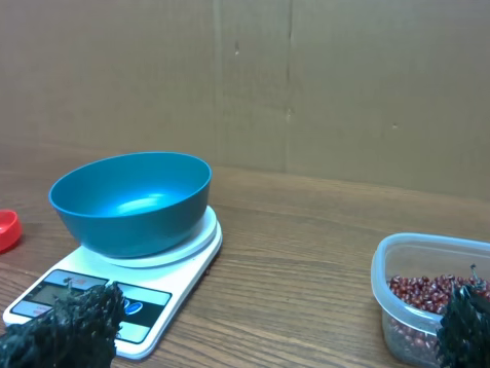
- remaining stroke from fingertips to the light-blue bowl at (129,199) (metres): 0.31
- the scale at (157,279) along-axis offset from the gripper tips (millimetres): 195
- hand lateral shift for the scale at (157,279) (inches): left by 5
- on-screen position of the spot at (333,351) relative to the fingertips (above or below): below
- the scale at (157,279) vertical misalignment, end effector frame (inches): down by 6
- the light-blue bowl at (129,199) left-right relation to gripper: left
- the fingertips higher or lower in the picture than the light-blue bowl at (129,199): lower
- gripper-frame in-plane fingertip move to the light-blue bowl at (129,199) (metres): left by 0.21 / down by 0.13
